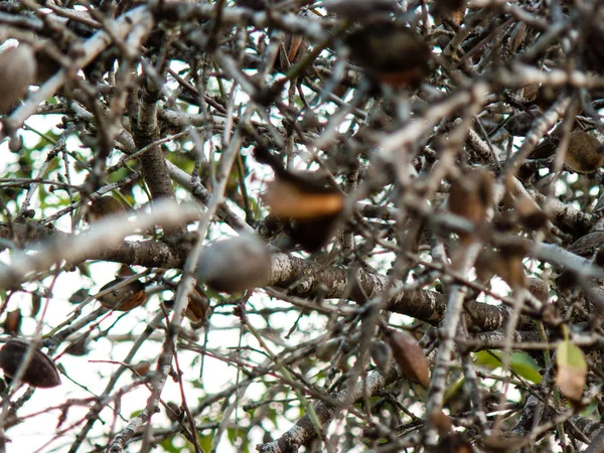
- Judging by the image, how wide do you think the dark seed pod @ (391, 53) is? [mm] A rough figure will do.
- about 25 mm
- Would you say the dried fruit @ (303, 202) is wider than 10 mm? Reply YES or NO.
- YES
- Depth estimate for the dark seed pod @ (391, 53), please. [mm] A rough figure will do.
- about 455 mm
- Measure the dried fruit @ (303, 202) for me, longest side. [mm] A rough figure will do.
- about 48 mm
- What's the biggest dimension of the dark seed pod @ (391, 53)? [mm] A rough figure will do.
- about 36 mm
